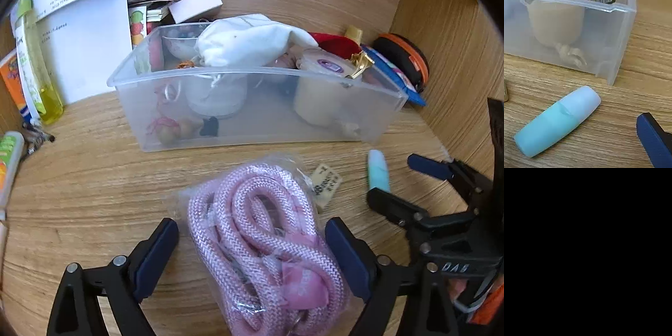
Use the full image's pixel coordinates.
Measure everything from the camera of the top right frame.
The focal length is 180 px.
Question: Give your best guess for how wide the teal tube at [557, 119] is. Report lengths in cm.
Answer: To grasp the teal tube at [557, 119], the gripper must open about 2.4 cm.

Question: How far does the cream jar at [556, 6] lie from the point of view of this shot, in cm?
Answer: The cream jar at [556, 6] has a depth from the camera of 11.2 cm.

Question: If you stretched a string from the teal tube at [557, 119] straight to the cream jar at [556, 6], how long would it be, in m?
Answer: Measured in 3D, the distance from the teal tube at [557, 119] to the cream jar at [556, 6] is 0.078 m.

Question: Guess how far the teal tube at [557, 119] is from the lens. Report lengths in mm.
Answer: The teal tube at [557, 119] is at a depth of 119 mm.

